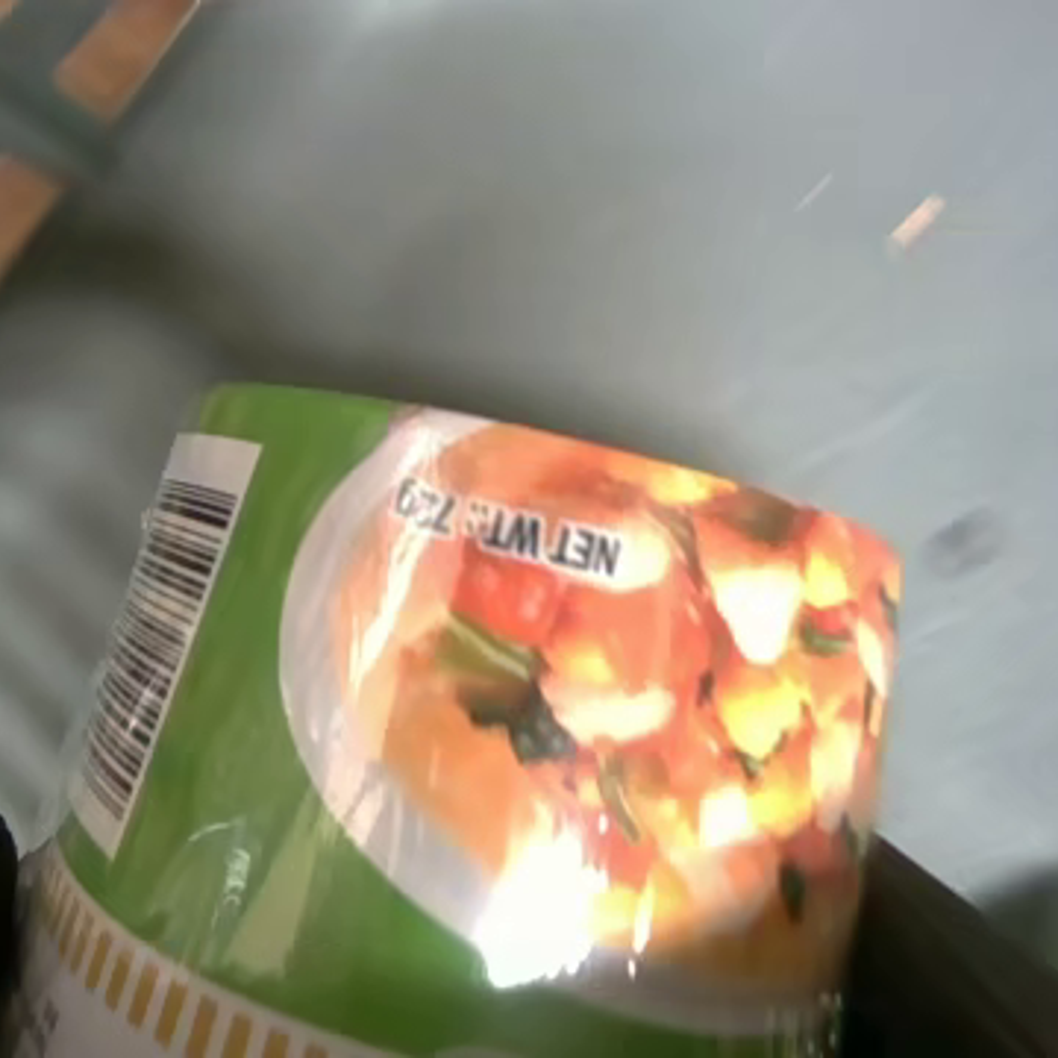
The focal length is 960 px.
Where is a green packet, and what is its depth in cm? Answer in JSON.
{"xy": [468, 794], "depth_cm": 6.2}
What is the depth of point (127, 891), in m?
0.068
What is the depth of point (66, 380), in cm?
14.1
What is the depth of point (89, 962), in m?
0.068
